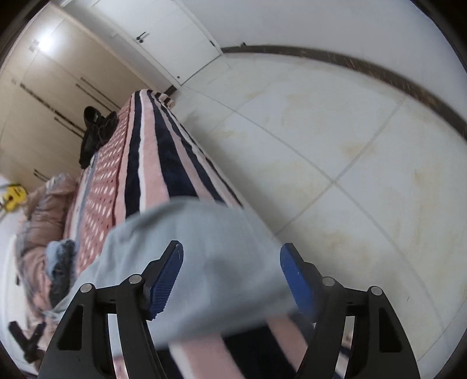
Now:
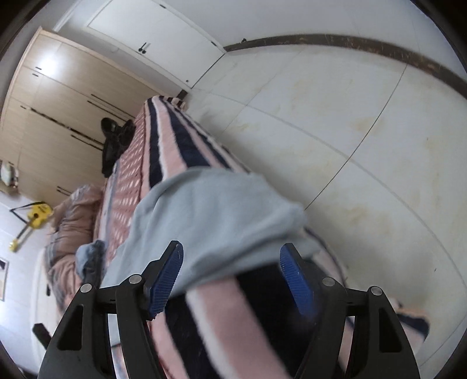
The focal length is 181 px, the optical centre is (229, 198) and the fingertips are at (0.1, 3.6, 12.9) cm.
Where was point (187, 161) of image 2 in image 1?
[170, 183]
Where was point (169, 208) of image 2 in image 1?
[148, 246]
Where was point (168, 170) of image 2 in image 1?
[146, 189]
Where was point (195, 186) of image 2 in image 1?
[178, 220]
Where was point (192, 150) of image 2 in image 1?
[176, 168]
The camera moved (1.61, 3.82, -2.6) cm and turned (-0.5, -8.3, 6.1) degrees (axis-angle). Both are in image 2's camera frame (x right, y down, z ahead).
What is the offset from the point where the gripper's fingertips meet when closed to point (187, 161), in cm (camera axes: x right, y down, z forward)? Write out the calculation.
Same point in image 1: (170, 183)
Lens distortion: small
Without the rotation = (170, 183) rotated by (0.5, 8.3, -6.1) degrees = (197, 187)
Disparity in y = 187 − 161 = 26 px
Pixels from centre = 187 − 198 = -11 px
Depth = (focal length × move down − pixels from centre × move ahead) ÷ disparity = (181 × 3.82 − (-11) × (-2.6)) ÷ 26 = (691.42 − 28.6) ÷ 26 = 662.82 ÷ 26 = 25.5 cm
Right of the camera ≈ -6.1 cm
Down from the camera ≈ -5.5 cm
From the fingertips = (right, down, depth) − fingertips = (-6.1, -5.5, 25.5) − (0.1, 3.6, 12.9) = (-6.2, -9.1, 12.6) cm
Between the fingers? no
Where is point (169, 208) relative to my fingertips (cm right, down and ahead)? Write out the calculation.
Same point in image 1: (148, 246)
Lens distortion: too large to triangulate
Depth ≈ 18.5 cm
Right of the camera ≈ -6.4 cm
Down from the camera ≈ 1.1 cm
From the fingertips = (right, down, depth) − fingertips = (-6.4, 1.1, 18.5) − (0.1, 3.6, 12.9) = (-6.5, -2.5, 5.6) cm
Between the fingers? no
